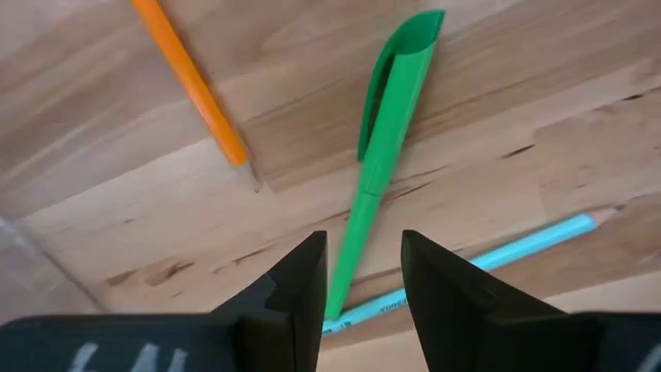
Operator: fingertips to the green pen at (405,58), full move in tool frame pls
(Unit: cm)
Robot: right by 1.1 cm, up by 5.7 cm, forward by 1.7 cm
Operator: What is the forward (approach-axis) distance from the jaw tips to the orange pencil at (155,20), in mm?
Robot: 24 mm
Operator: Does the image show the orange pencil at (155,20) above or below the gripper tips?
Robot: above
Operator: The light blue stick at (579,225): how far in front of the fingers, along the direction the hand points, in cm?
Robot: 2.7 cm
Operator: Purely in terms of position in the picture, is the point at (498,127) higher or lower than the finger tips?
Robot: higher
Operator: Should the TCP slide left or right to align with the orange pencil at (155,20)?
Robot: left
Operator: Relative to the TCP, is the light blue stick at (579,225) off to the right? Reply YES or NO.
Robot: YES
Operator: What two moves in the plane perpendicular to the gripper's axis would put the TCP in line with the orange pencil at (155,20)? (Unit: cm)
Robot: left by 7.0 cm, up by 6.9 cm
